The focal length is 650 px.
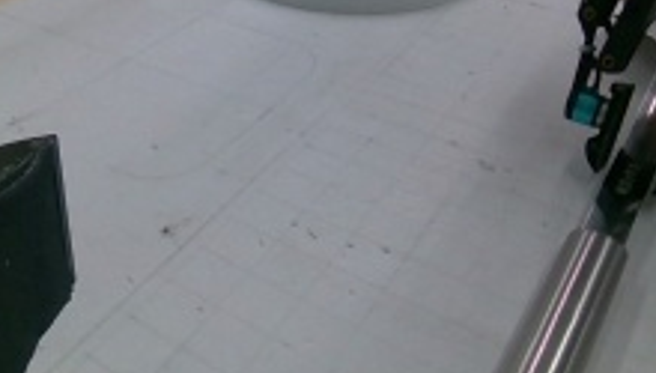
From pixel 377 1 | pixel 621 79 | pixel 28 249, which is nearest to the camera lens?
pixel 28 249

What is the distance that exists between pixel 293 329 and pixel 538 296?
89 mm

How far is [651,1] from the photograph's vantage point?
0.843 ft

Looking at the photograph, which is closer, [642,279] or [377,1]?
[642,279]

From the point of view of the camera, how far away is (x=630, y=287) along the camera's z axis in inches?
9.76

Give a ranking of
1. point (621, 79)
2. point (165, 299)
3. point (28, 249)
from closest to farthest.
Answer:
point (28, 249)
point (165, 299)
point (621, 79)

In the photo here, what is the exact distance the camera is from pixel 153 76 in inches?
14.10

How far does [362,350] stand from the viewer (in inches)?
8.87

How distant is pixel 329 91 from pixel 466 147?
82 mm

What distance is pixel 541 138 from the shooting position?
0.318m

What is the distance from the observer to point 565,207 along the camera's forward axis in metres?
0.281

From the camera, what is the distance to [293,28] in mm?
404

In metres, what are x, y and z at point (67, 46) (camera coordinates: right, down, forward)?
(-0.159, -0.085, 0.383)

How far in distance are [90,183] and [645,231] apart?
0.237 m

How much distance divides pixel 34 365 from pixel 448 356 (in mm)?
138

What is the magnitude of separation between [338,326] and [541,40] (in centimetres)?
24.9

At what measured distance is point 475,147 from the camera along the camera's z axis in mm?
312

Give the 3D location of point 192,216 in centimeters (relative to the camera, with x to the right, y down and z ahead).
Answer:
(-5.7, 1.2, 27.3)

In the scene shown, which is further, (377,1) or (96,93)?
(377,1)

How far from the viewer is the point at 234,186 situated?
0.287 m

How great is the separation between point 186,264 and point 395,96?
150 millimetres

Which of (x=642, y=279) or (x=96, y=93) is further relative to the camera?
(x=96, y=93)

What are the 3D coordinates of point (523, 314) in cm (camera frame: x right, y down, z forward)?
(6.9, 4.5, 23.7)
